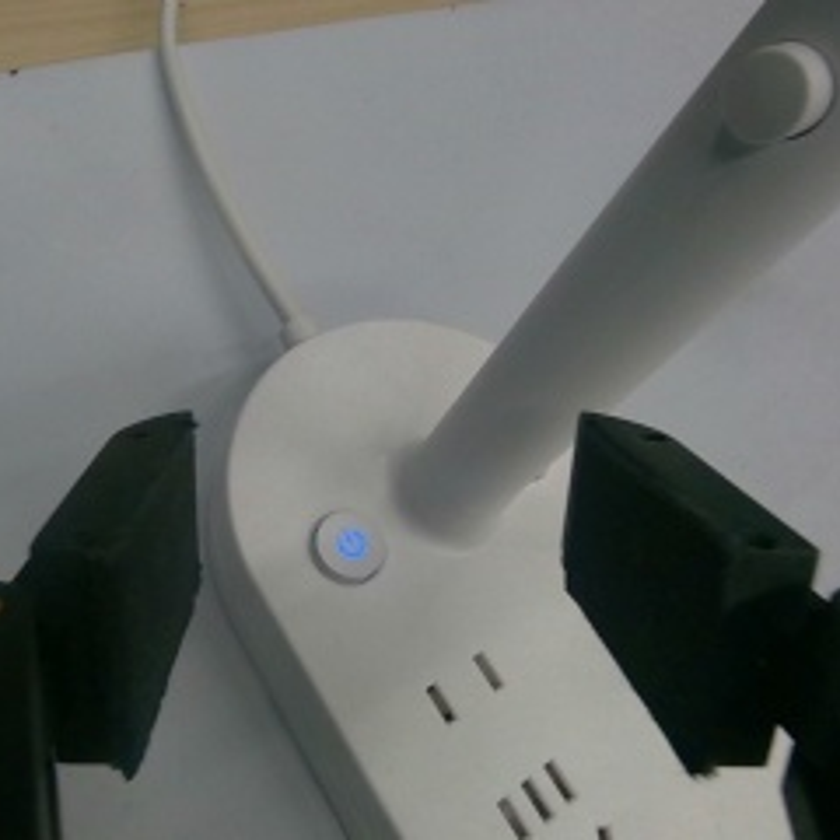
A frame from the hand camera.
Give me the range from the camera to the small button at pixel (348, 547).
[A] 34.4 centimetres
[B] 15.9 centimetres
B
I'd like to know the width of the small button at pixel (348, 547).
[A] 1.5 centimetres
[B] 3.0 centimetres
A
